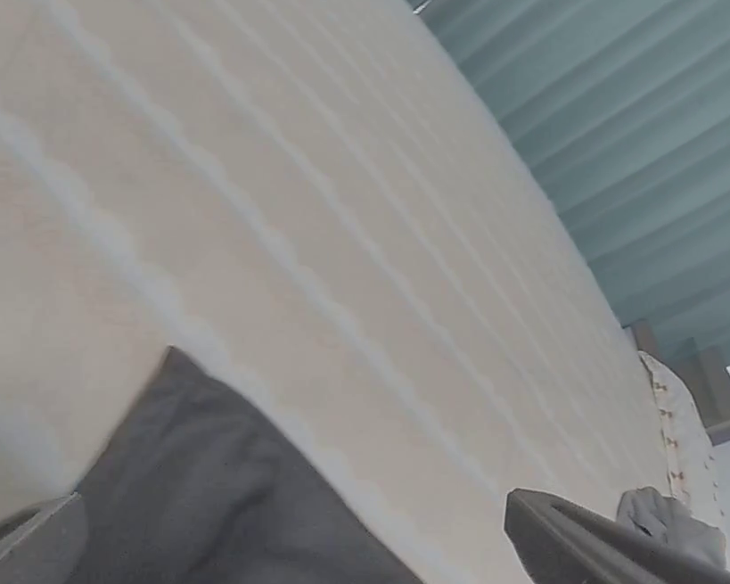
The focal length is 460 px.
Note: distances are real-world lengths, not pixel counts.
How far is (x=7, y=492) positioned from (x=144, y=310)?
0.08 metres

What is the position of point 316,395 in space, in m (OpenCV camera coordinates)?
(-0.022, 0.049, 0.217)

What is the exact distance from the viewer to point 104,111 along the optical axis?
18.4cm

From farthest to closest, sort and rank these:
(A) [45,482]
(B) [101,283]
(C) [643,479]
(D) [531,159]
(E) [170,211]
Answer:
1. (D) [531,159]
2. (C) [643,479]
3. (E) [170,211]
4. (B) [101,283]
5. (A) [45,482]

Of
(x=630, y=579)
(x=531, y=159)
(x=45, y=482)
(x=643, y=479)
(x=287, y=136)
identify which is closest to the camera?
(x=630, y=579)

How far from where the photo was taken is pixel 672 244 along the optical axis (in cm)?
142.5

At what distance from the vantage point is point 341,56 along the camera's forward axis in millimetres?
453

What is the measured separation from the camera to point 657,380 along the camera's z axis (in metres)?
1.26

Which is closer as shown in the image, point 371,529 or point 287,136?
point 371,529

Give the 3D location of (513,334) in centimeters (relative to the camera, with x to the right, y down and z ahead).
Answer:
(15.4, 4.4, 47.2)

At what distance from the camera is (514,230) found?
670 millimetres

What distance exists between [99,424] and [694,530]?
27.04 inches

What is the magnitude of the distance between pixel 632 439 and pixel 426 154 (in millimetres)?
658

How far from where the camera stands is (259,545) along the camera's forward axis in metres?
0.15

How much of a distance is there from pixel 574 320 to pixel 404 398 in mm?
578

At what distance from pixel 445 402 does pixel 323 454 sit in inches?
4.92

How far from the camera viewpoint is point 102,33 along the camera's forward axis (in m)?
0.20

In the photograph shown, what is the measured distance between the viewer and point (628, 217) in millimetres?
1421

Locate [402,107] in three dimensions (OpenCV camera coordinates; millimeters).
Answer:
(48, -217, 525)

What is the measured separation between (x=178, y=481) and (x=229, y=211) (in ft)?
0.44

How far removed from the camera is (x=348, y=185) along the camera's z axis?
0.33 meters

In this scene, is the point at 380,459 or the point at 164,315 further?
the point at 380,459
